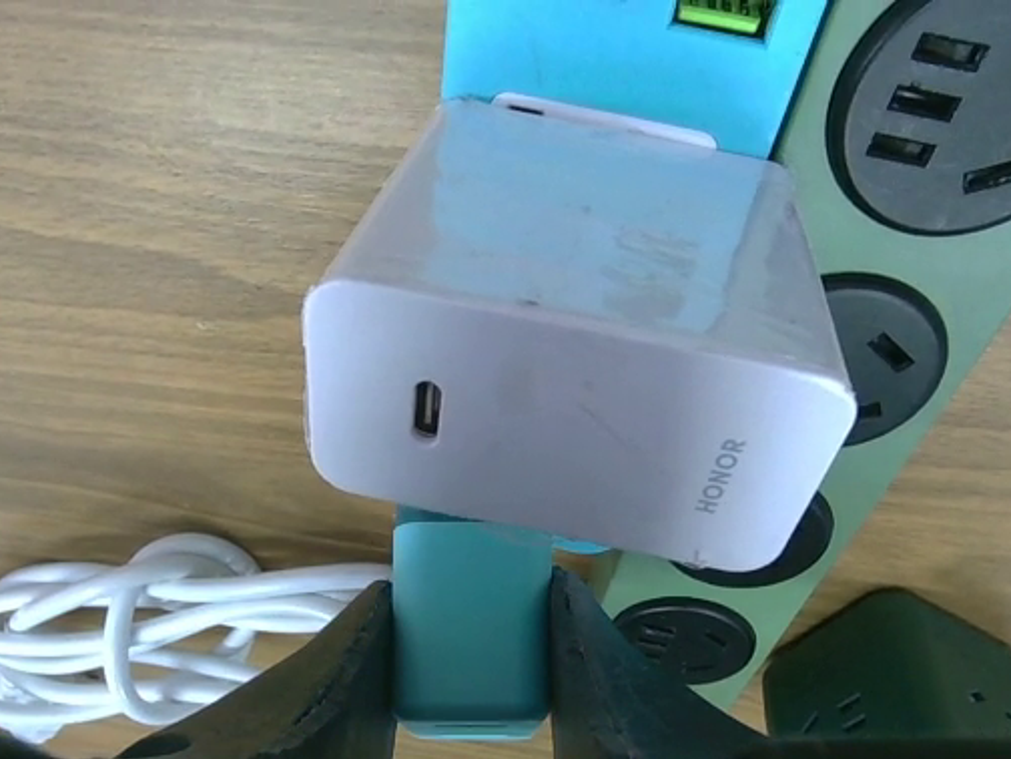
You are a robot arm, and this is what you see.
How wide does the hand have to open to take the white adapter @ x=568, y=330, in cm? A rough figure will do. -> Looks like 5cm.
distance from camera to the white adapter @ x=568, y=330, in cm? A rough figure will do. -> I'd estimate 8cm.
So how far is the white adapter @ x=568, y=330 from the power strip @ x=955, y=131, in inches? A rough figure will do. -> That's roughly 3in.
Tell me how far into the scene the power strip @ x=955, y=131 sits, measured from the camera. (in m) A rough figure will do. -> It's roughly 0.11m from the lens.
